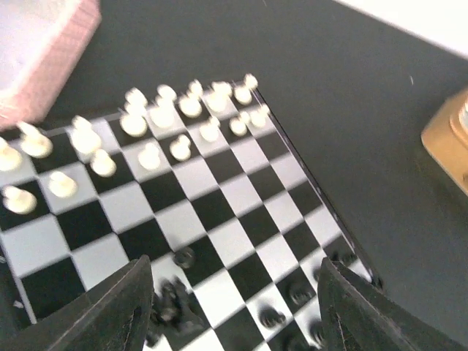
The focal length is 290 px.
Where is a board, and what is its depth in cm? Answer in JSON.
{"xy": [241, 202], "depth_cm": 26.1}
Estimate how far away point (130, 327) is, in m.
0.08
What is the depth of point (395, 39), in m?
0.54
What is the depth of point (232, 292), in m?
0.23
